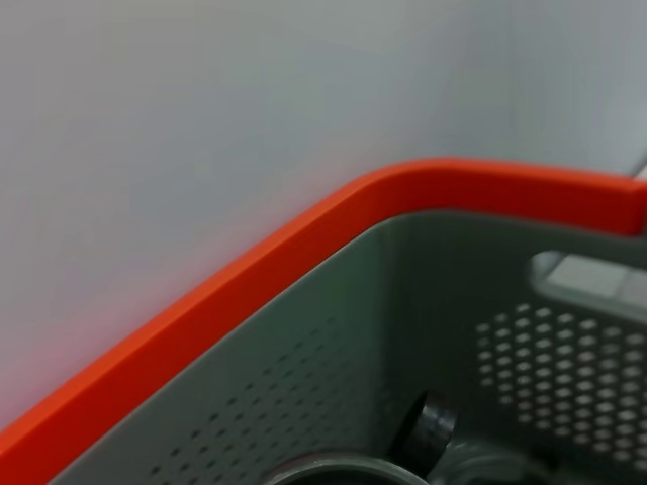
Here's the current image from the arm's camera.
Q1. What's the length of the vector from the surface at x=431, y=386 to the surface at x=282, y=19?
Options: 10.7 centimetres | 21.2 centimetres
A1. 21.2 centimetres

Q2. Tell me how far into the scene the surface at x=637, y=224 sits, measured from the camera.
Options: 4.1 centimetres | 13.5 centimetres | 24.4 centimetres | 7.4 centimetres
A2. 24.4 centimetres

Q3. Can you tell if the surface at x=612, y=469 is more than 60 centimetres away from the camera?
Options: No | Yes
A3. No

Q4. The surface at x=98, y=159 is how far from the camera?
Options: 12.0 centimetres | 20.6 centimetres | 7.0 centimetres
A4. 20.6 centimetres

